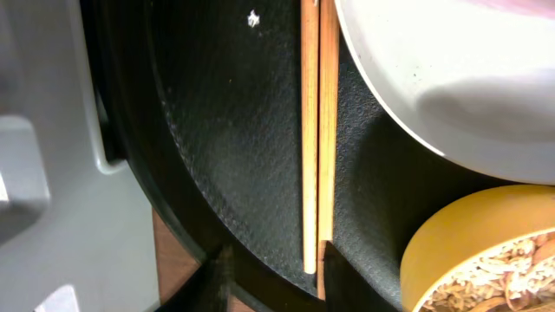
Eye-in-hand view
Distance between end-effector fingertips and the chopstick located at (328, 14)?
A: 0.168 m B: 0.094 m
B
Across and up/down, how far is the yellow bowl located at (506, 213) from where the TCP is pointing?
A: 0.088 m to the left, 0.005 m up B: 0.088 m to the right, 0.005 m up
B
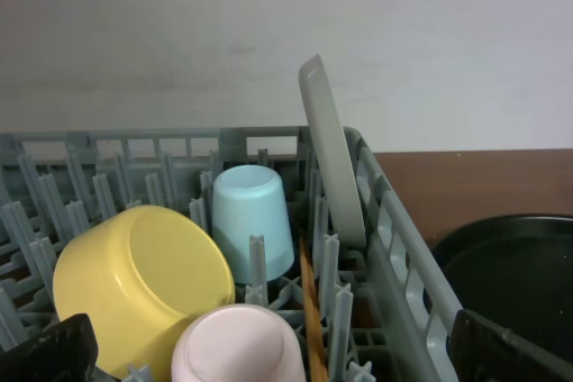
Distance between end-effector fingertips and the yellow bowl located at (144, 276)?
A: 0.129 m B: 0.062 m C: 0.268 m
A
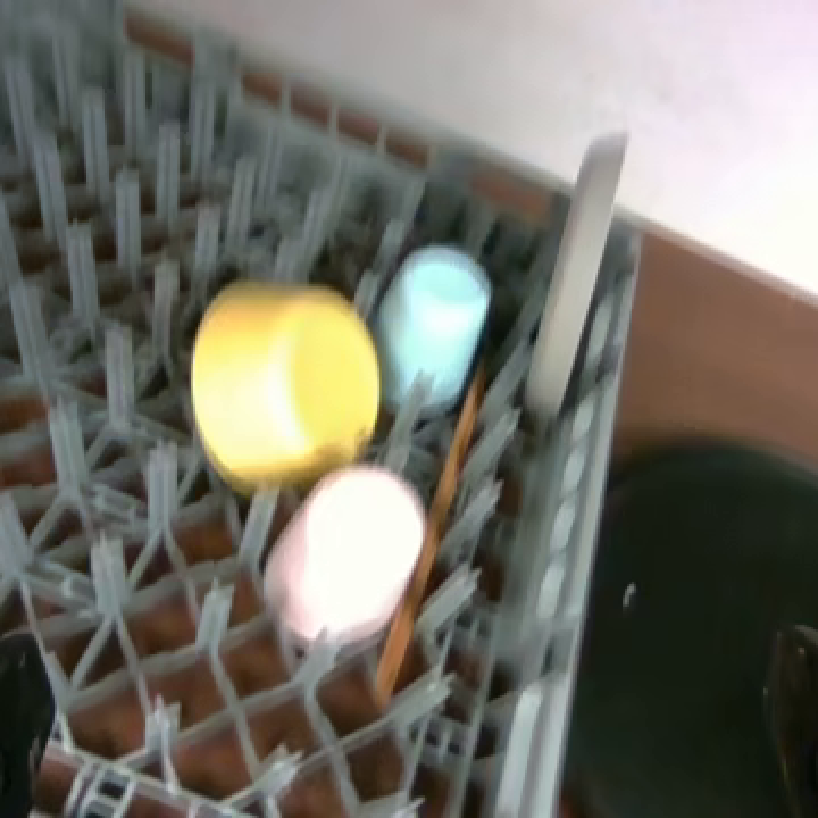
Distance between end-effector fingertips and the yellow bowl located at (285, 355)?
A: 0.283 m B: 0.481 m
A
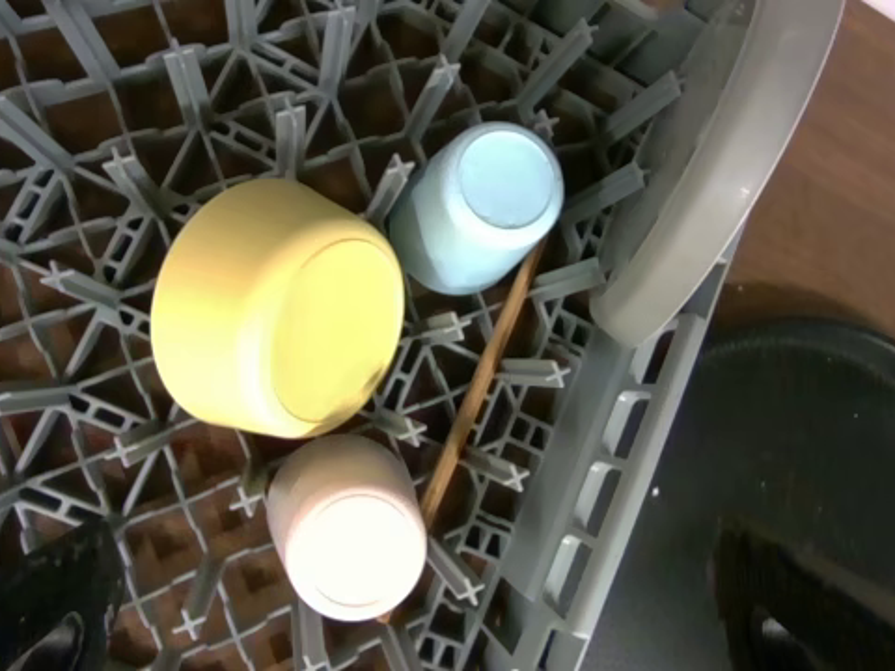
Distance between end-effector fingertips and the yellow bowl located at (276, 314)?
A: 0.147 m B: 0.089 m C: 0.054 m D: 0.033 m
A
